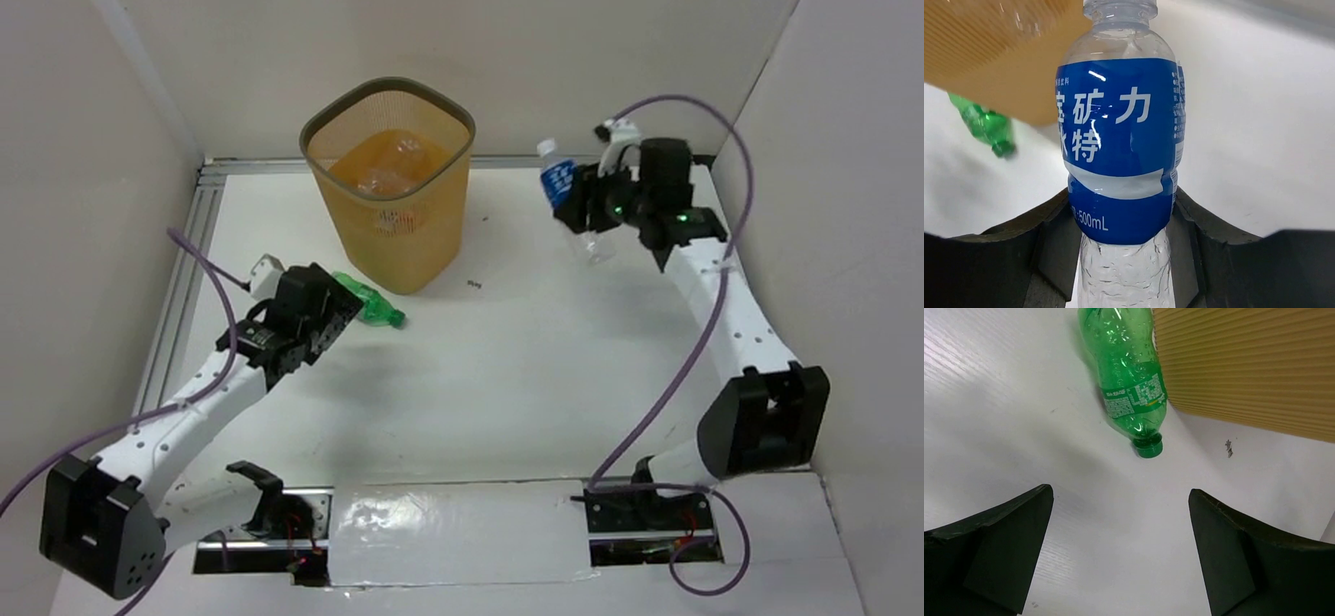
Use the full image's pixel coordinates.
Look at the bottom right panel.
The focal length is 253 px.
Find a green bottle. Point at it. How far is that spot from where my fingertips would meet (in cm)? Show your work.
Where the fingertips would meet: pixel (1119, 492), depth ≈ 14.9 cm
Green bottle: pixel (1126, 375), depth ≈ 21.2 cm
Ahead = object depth − fingertip depth = 21.2 − 14.9 = 6.3 cm
Right of the fingertips ≈ 0.4 cm
Down from the fingertips ≈ -9.1 cm
Total distance = √(ahead² + right² + down²) = √(6.3² + 0.4² + (-9.1)²) = 11.1 cm
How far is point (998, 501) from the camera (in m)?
0.229
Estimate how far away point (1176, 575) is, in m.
0.392
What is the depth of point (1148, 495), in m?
0.325
